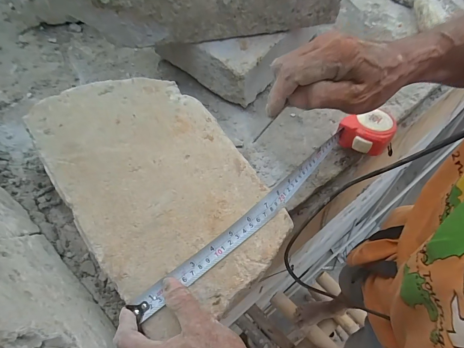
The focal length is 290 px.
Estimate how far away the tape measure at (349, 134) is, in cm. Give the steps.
Edge pixels: (126, 306), (391, 116)
Actual span ~ 39.4 cm
Apparent span = sqrt((391 - 126)**2 + (306 - 116)**2) = 326 px
Distance from the camera = focal length * actual span / apparent span = 290 * 39.4 / 326 = 35.0 cm
